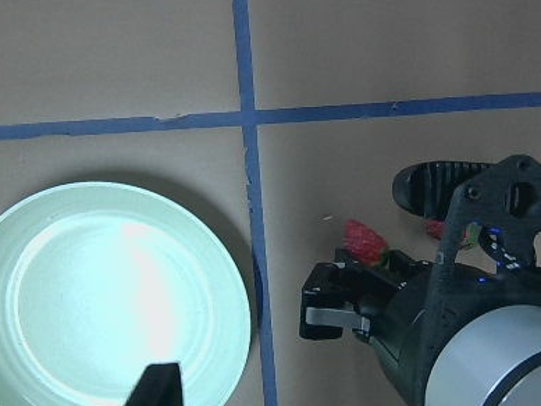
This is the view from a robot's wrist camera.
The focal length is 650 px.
Operator: please estimate depth for the point at column 86, row 9
Answer in millimeters.
Robot: 444 millimeters
Operator: How far from the point at column 95, row 70 is the point at column 86, row 9, in millimeters?
Robot: 39 millimeters
Operator: Could you estimate how far the point at column 95, row 70 is from the camera, in millimeters?
Robot: 451 millimeters
Operator: Depth to the point at column 430, row 259, please. Answer in millimeters.
Robot: 465 millimeters
Operator: The point at column 308, row 173 and the point at column 213, row 85: distance, in millimeters?
Robot: 88 millimeters
